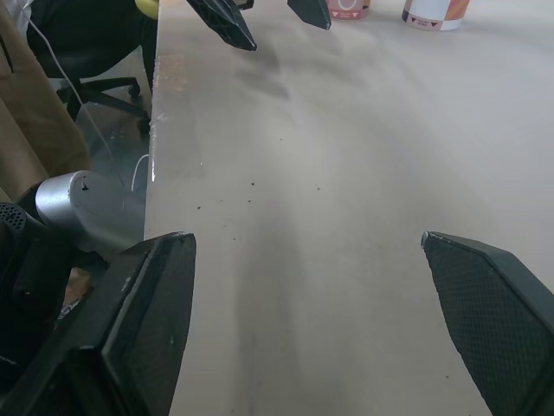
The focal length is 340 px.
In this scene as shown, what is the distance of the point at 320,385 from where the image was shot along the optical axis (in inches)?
4.21

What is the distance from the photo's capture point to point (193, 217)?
0.158 meters

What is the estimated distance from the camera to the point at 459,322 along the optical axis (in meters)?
0.082

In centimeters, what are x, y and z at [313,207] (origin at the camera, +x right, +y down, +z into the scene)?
(1.7, -0.2, 16.4)

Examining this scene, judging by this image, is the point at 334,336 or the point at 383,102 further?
the point at 383,102

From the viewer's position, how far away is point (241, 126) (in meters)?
0.214

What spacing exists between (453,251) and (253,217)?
0.093 meters

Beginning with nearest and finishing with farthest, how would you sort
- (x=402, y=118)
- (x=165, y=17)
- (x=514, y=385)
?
(x=514, y=385)
(x=402, y=118)
(x=165, y=17)

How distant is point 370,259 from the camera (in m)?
0.142

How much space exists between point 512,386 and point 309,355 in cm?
6.3

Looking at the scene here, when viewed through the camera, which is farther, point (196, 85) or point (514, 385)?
point (196, 85)

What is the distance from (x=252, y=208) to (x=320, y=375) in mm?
81

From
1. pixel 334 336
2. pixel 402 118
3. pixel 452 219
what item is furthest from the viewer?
pixel 402 118

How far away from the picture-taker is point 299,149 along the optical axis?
19.7cm

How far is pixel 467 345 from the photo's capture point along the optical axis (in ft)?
0.259

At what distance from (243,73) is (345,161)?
0.130 metres

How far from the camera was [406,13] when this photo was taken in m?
0.371

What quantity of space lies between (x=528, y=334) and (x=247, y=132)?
17.7cm

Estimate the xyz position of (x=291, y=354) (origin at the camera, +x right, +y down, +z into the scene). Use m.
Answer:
(0.004, 0.048, 0.114)

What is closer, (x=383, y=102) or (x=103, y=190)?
(x=383, y=102)

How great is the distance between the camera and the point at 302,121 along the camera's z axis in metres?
0.219

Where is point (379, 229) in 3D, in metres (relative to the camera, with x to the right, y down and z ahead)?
(0.046, 0.008, 0.154)
